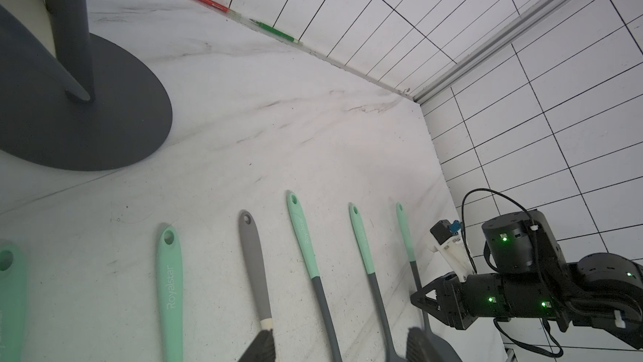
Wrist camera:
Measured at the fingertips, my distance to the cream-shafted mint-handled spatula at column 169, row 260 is 19.8 centimetres.
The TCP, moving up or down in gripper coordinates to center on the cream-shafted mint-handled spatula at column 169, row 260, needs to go 5.9 centimetres down.
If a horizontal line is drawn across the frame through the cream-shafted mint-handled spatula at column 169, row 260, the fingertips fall below it.
